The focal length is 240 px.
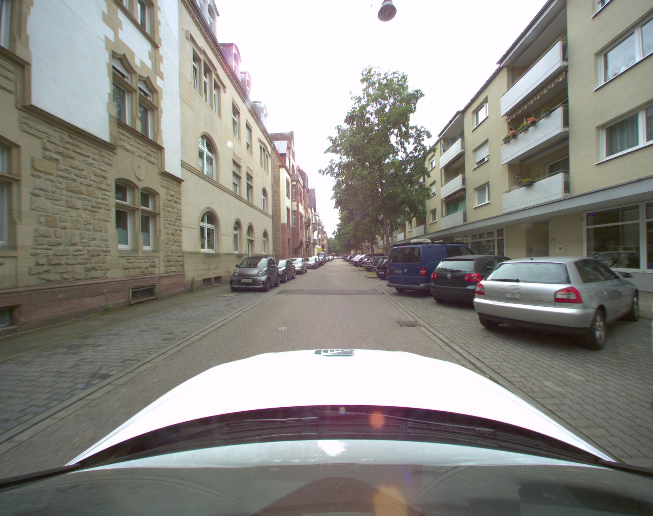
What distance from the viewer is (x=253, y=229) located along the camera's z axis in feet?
60.2

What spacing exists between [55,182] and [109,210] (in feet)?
4.46

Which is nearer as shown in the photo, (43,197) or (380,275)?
(43,197)

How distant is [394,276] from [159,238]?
874 cm

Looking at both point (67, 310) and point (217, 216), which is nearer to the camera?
point (67, 310)

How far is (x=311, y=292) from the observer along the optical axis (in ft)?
35.3

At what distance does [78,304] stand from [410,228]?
33801 mm

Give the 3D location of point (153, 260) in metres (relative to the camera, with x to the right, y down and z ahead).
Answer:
(-6.07, 0.13, 8.36)

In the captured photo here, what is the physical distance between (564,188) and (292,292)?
1233cm

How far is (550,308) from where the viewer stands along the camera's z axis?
3.79 metres

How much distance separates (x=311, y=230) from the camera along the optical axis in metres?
56.3

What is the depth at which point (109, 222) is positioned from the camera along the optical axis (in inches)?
266

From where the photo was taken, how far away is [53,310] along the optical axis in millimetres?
5354

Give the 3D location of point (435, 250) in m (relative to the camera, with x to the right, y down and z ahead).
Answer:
(3.96, -0.24, 9.25)

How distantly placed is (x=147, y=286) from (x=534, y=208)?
15.2 metres

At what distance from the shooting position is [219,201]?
13.2 meters

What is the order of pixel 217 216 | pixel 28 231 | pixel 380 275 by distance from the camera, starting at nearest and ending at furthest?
1. pixel 28 231
2. pixel 217 216
3. pixel 380 275

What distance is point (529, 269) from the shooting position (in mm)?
6049

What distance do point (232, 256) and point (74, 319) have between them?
349 inches

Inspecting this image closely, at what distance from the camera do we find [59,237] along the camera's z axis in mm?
5551

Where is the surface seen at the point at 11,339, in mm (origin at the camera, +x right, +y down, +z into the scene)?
(-5882, 1503, 4494)

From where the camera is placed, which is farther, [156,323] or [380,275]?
[380,275]

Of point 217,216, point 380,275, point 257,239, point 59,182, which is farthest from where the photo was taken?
point 257,239
